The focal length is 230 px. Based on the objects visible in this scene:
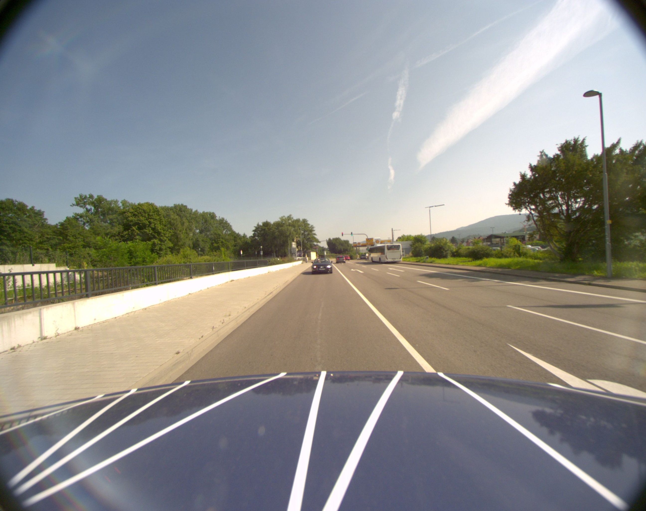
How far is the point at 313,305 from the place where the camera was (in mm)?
7736

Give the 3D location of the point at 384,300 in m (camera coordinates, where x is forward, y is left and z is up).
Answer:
(8.20, -2.18, -1.51)

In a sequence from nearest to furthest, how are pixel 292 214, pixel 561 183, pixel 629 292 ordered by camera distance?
pixel 629 292 < pixel 561 183 < pixel 292 214

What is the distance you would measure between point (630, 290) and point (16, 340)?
16.6 meters

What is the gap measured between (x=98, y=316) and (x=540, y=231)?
79.6 feet

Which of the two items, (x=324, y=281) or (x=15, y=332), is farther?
(x=324, y=281)

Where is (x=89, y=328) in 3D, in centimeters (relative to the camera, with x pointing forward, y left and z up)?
(533, 552, -165)

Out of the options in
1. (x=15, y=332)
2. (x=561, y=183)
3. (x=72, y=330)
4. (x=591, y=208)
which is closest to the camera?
(x=15, y=332)

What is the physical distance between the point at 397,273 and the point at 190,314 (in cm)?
1495

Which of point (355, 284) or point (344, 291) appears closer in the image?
point (344, 291)

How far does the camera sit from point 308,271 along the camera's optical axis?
24.3 m

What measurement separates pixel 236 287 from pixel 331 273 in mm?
9298

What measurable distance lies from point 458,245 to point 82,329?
121ft

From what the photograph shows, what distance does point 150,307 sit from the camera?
742 cm

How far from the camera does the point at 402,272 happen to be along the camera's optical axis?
19013mm

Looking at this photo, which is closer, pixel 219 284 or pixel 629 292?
pixel 629 292

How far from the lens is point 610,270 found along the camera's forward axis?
977 cm

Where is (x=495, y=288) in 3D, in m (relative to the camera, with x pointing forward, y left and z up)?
(9.83, -7.40, -1.33)

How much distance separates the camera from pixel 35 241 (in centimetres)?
3950

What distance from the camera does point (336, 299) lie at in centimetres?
868

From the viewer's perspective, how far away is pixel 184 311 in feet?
23.3

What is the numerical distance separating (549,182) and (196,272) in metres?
20.4

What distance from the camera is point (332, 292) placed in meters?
10.2
